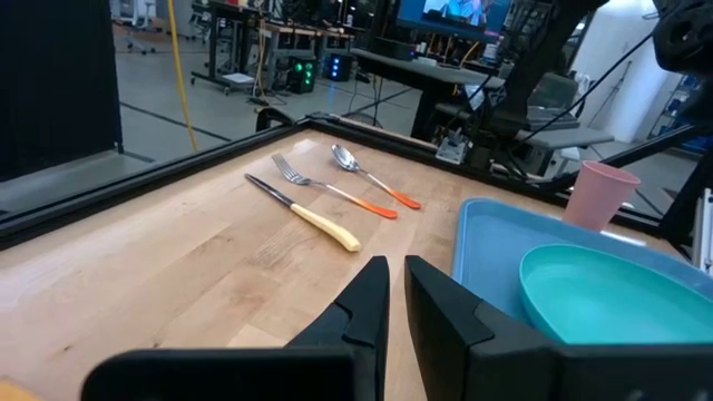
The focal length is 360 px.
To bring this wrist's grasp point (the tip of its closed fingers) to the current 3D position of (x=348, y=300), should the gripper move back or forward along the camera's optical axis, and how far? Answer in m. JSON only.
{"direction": "back", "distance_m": 0.033}

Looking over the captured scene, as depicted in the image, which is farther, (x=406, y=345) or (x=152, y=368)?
(x=406, y=345)

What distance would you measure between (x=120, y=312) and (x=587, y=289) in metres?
0.497

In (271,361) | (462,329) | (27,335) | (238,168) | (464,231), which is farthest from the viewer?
(238,168)

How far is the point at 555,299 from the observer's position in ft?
1.353

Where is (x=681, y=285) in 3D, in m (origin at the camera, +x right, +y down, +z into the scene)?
(0.384, 0.097, 0.426)

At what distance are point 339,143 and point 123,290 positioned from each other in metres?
0.548

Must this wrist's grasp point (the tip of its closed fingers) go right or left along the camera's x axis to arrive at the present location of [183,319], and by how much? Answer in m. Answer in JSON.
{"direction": "left", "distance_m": 0.152}

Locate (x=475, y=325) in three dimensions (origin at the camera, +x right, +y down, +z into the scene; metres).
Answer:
(0.021, 0.022, 0.064)

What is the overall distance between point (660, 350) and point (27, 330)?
1.143 feet

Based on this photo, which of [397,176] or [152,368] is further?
[397,176]

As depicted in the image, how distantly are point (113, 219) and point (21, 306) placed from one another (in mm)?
128

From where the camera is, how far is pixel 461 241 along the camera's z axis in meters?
0.451

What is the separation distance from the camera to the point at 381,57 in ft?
4.669

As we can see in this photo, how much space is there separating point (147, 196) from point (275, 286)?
217 millimetres

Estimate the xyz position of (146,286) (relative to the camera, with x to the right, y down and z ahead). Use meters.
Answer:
(-0.184, 0.071, 0.309)

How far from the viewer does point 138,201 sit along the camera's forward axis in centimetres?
42.1

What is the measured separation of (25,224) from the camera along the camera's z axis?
325 millimetres

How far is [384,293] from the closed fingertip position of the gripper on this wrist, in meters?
0.029

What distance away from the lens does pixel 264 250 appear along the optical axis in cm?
39.1

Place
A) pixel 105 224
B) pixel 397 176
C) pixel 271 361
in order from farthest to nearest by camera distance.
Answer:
pixel 397 176 > pixel 105 224 > pixel 271 361

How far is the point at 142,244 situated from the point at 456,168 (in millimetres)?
592

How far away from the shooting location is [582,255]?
468mm

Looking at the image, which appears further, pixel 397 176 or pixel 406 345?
pixel 397 176

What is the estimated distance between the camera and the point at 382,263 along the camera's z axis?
0.101m

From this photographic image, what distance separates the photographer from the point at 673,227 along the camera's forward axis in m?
0.667

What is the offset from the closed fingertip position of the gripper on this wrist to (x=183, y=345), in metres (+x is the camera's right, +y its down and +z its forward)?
(-0.141, 0.086, 0.157)
